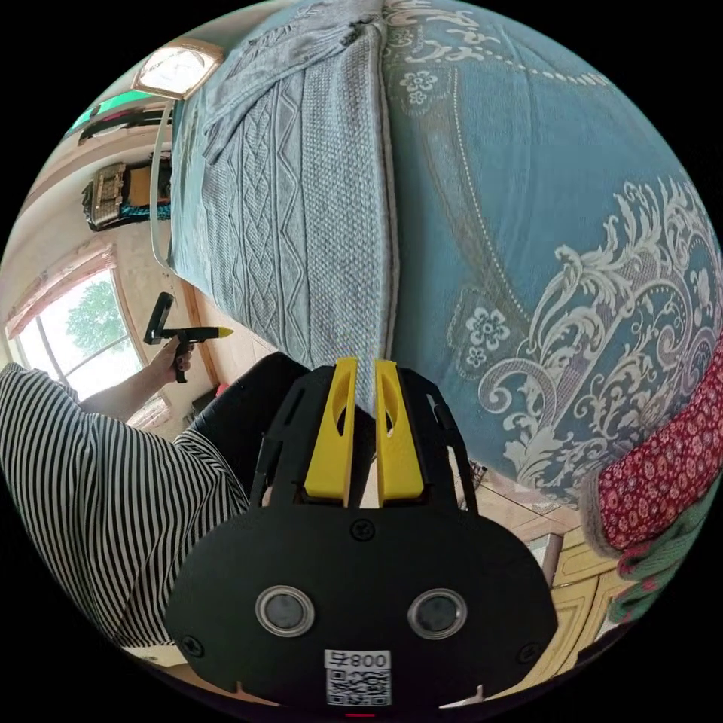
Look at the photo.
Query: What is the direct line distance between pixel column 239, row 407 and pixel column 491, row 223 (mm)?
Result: 490 mm.
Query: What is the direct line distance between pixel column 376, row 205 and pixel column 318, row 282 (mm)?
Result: 124 mm.
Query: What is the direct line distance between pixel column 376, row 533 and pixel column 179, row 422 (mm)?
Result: 4838 mm.
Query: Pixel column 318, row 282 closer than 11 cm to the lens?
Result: No.
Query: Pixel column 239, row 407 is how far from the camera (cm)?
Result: 38.8 cm.
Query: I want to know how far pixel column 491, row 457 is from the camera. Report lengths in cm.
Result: 22.7 cm.
